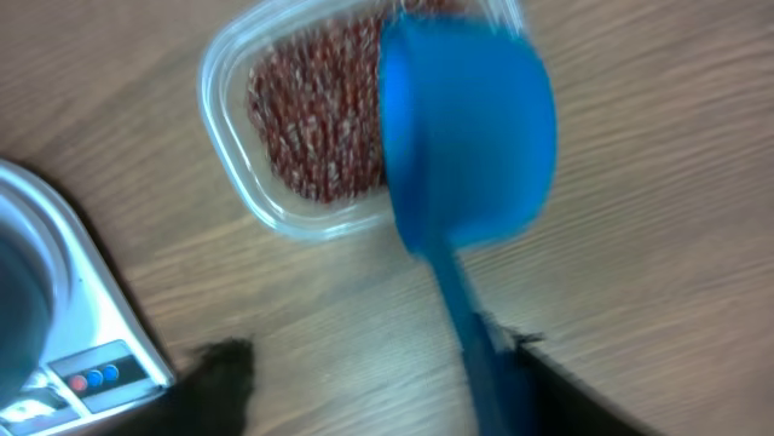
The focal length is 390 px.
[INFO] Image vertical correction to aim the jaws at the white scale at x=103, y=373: down
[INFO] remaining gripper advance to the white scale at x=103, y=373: 14.8 centimetres
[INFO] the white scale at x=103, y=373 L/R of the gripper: left
